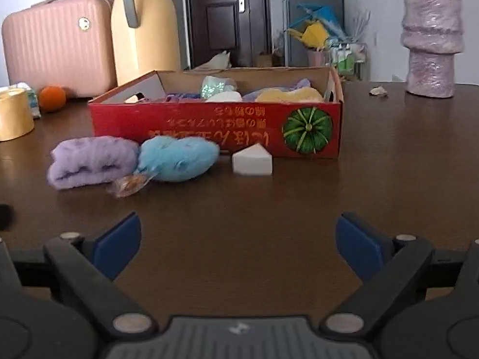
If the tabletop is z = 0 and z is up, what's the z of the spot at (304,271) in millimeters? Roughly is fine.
Roughly 0 millimeters
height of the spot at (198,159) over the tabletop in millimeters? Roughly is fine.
Roughly 26 millimeters
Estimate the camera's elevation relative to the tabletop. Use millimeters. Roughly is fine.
Roughly 185 millimeters
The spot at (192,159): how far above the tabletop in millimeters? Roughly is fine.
Roughly 28 millimeters
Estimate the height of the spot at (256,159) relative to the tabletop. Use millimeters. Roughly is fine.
Roughly 17 millimeters
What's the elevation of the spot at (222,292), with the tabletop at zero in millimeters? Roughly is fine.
Roughly 0 millimeters
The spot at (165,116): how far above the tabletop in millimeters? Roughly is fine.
Roughly 53 millimeters
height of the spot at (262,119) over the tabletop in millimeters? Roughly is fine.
Roughly 49 millimeters
